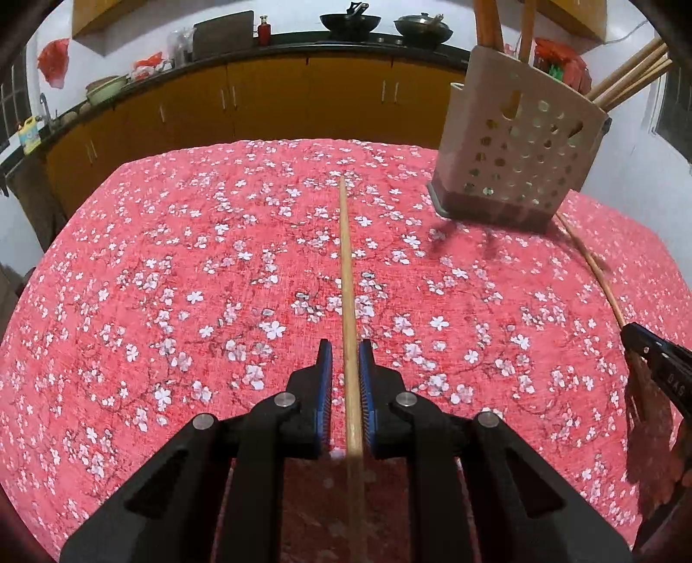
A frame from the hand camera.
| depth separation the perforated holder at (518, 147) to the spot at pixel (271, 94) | 0.827 m. |
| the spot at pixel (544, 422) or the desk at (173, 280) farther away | The desk at (173, 280). |
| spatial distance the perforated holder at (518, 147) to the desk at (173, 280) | 0.263 m. |
